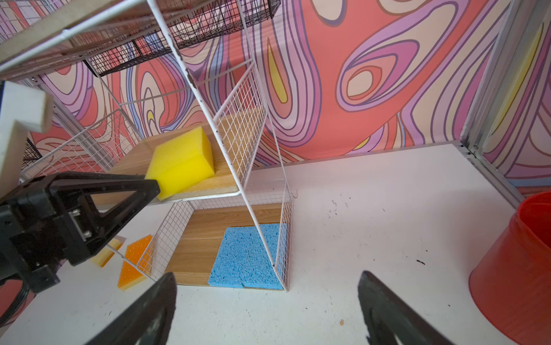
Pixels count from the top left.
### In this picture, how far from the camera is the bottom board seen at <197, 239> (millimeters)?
The bottom board seen at <197, 239> sits about 490 millimetres away.

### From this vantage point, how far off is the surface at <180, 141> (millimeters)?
Somewhere near 255 millimetres.

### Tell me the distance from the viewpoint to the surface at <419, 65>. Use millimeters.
435 millimetres or so.

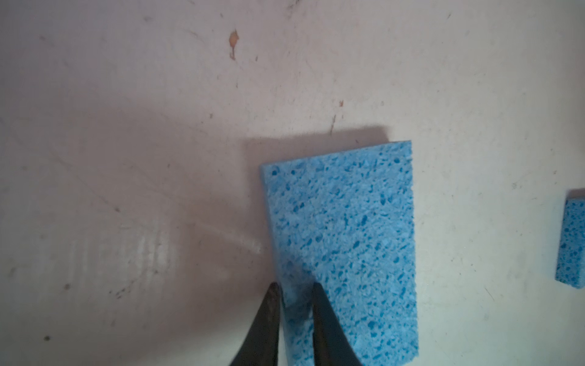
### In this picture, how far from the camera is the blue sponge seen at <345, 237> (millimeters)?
The blue sponge seen at <345, 237> sits about 97 millimetres away.

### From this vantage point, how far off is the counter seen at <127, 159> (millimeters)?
Somewhere near 80 millimetres.

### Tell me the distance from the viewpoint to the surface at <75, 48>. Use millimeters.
71 millimetres or so.

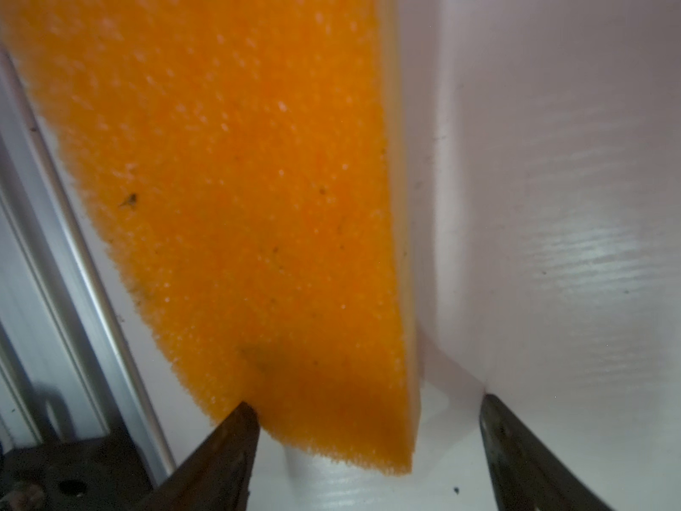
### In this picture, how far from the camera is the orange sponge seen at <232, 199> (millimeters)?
The orange sponge seen at <232, 199> sits about 76 millimetres away.

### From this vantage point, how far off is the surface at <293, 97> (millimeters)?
Somewhere near 63 millimetres.

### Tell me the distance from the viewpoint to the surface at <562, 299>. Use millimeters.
80 millimetres or so.

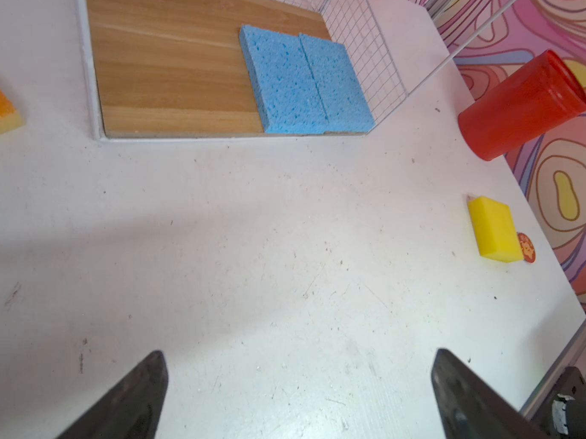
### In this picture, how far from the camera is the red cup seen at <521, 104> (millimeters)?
The red cup seen at <521, 104> sits about 445 millimetres away.

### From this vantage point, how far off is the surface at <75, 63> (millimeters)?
Somewhere near 232 millimetres.

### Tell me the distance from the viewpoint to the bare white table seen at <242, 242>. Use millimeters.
251 millimetres or so.

